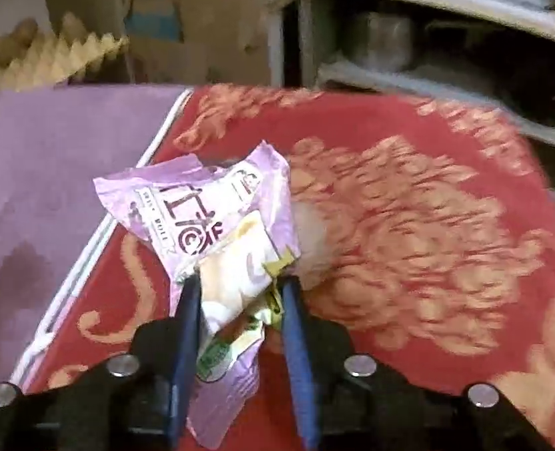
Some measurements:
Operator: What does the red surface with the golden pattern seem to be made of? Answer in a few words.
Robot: patterned woven fabric
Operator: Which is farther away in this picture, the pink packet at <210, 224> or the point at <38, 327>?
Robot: point at <38, 327>
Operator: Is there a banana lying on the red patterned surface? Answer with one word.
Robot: No
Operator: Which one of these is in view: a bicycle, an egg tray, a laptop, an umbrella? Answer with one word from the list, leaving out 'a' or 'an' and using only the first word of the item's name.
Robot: egg
